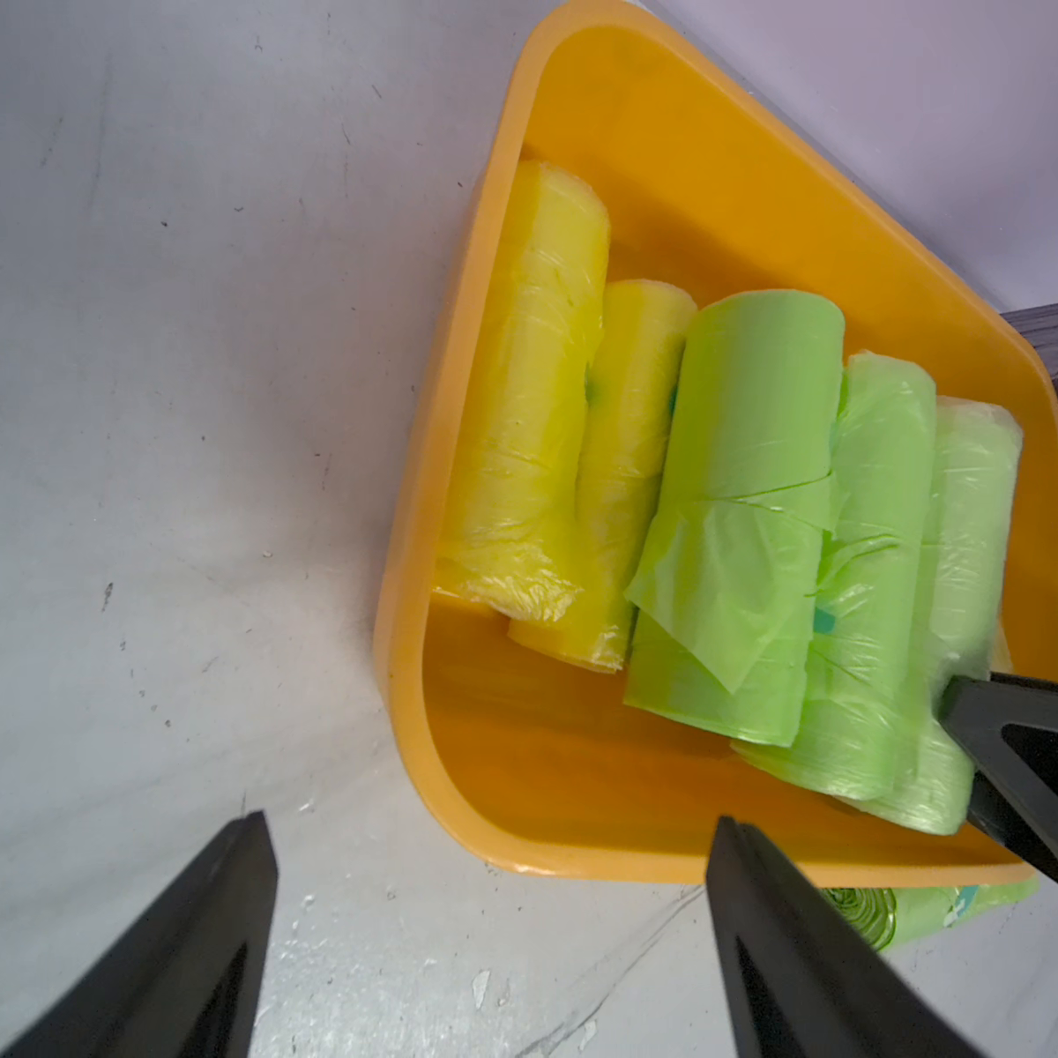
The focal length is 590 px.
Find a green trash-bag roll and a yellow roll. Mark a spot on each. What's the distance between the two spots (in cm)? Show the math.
Green trash-bag roll: at (978, 438), depth ≈ 21.8 cm
Yellow roll: at (648, 310), depth ≈ 21.2 cm
Gap across the image ≈ 13.0 cm
Depth gap = 21.8 - 21.2 = 0.6 cm
Distance = √(gap across the image² + depth gap²) = √(13.0² + 0.6²) = 13.0 cm
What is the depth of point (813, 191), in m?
0.238
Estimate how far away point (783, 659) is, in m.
0.166
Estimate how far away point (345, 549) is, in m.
0.201
